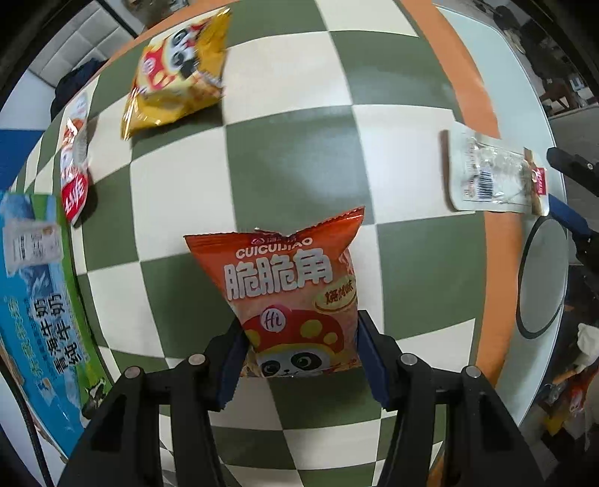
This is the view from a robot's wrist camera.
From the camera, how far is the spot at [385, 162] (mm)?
121 mm
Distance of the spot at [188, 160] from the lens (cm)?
12.7 cm
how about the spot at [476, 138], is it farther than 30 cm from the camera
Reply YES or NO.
NO
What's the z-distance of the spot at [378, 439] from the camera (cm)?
14.7 cm
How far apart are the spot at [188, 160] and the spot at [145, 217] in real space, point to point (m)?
0.051 m
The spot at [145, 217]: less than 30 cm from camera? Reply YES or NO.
YES
